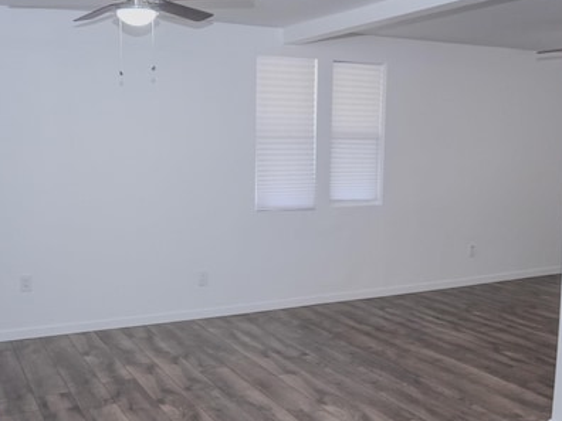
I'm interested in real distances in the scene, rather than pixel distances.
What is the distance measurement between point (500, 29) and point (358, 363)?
10.1 feet

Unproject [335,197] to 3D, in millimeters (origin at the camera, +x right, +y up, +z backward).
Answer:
(504, 116, -6395)

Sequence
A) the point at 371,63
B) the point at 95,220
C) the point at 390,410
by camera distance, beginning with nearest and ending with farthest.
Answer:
the point at 390,410
the point at 95,220
the point at 371,63

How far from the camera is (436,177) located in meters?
6.80

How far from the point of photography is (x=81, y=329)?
17.7ft

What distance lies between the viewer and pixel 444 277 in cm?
697

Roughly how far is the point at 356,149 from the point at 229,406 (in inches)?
126

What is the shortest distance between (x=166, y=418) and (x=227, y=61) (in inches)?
122

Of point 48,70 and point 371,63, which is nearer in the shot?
point 48,70

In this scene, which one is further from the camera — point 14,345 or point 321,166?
point 321,166

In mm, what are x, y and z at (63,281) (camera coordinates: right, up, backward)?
(-1628, -536, -5337)

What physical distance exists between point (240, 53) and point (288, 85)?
53 centimetres

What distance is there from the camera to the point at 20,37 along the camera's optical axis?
200 inches

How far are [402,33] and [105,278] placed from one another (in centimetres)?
326

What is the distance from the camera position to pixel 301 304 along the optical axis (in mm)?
6251

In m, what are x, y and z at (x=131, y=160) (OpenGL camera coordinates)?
(-1.14, 0.38, -5.46)

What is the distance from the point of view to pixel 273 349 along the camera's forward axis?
4956 mm

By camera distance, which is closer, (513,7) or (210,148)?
(513,7)

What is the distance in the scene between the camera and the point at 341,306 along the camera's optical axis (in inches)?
246

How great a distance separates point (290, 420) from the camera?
3.69 m

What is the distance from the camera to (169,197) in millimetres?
5616

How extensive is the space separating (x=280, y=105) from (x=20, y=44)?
81.6 inches

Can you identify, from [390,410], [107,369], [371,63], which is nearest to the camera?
[390,410]
